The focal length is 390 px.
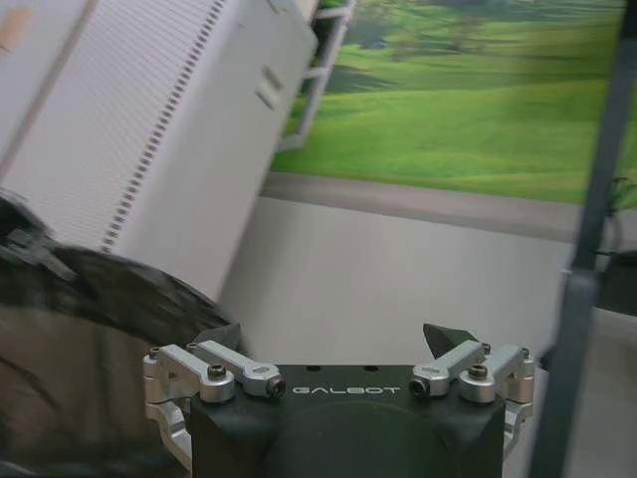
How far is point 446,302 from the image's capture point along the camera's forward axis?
849 mm

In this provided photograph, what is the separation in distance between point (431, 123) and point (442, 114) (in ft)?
0.122

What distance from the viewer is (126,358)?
1.186ft

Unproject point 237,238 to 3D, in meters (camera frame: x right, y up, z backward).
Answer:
(-0.174, 0.008, -0.884)

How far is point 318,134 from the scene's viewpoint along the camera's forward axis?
46.27 inches

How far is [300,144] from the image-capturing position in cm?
119.4

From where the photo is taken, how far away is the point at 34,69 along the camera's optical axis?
1048 mm

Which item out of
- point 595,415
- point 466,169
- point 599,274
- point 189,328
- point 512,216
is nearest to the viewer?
point 189,328

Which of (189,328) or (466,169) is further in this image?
(466,169)

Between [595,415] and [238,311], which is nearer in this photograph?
[595,415]

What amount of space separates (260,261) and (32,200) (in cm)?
55.2

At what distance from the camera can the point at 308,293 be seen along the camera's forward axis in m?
1.015

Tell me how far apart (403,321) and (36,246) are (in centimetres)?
73.5

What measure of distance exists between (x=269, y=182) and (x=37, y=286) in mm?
911

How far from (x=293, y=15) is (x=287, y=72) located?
12.6 centimetres

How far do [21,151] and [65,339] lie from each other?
0.838 meters

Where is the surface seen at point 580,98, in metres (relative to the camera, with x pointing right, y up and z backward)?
(0.593, 0.321, -0.858)

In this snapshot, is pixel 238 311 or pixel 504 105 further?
pixel 238 311

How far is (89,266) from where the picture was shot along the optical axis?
0.340 meters

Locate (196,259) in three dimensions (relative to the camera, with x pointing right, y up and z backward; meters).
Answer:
(-0.239, -0.035, -0.795)

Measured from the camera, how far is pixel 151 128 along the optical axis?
703 millimetres

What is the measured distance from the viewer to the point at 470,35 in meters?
1.044

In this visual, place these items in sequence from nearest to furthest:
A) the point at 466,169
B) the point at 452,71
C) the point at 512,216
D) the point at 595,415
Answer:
the point at 595,415 < the point at 512,216 < the point at 466,169 < the point at 452,71
